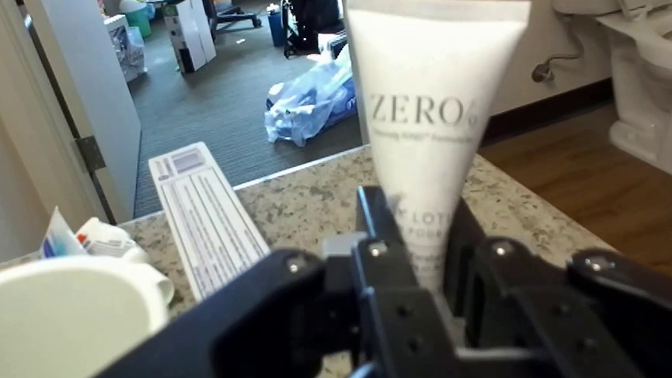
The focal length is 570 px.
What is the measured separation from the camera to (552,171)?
1779 millimetres

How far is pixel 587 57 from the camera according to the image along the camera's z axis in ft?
6.032

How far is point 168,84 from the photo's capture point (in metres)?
2.854

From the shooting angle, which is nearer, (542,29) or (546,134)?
(542,29)

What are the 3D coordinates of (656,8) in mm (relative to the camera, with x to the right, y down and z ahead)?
(871, -497, 1591)

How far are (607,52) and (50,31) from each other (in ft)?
5.429

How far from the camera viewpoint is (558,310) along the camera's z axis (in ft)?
0.336

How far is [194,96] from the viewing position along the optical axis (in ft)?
8.771

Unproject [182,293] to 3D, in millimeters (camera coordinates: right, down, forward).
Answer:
(-70, 47, 256)

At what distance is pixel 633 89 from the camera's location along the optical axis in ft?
5.572

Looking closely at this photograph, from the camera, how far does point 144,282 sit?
5.13 inches

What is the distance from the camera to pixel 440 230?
146 millimetres

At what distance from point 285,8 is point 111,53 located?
3.077 ft

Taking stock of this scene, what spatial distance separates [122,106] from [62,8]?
61.5 centimetres

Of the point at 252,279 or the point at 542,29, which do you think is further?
the point at 542,29

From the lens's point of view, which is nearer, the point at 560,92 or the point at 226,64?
the point at 560,92

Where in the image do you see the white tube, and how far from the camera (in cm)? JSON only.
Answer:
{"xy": [437, 81], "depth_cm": 14.0}
